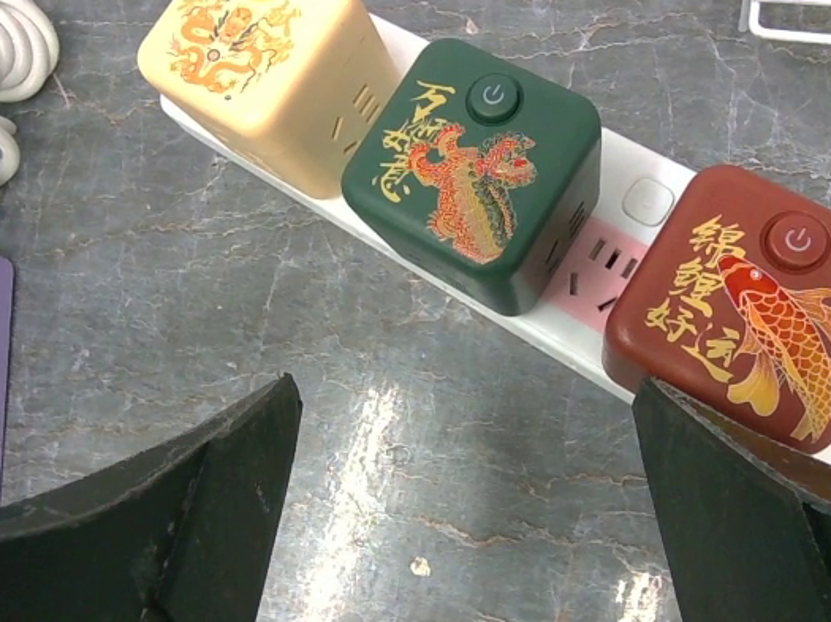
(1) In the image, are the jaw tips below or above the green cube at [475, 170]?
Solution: below
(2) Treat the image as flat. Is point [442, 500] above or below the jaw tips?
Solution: below
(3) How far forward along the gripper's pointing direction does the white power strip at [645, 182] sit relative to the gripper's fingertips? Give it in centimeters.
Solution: approximately 8.3 cm
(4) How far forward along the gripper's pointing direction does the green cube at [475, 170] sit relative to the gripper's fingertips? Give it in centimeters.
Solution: approximately 5.1 cm
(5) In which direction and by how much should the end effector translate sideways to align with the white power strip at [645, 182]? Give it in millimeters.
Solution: right by 58 mm
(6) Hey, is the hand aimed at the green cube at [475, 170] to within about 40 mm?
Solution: yes
